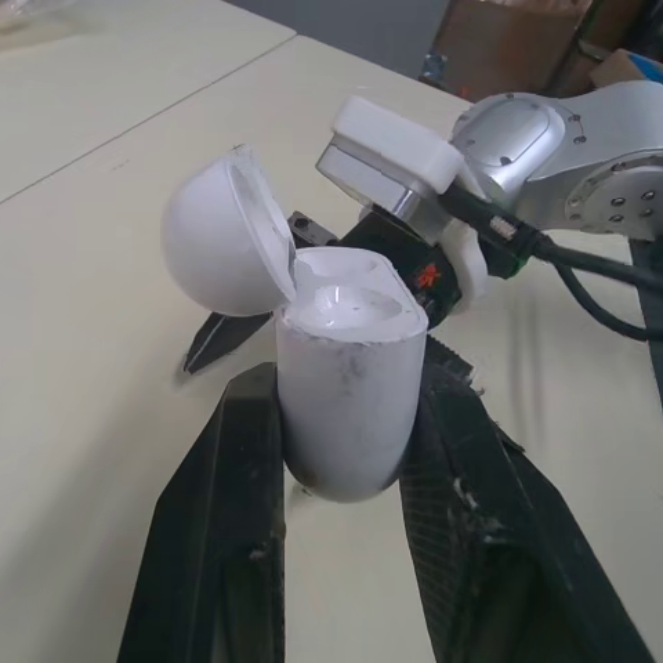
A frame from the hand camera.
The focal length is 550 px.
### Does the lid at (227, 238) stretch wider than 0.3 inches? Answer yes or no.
Yes

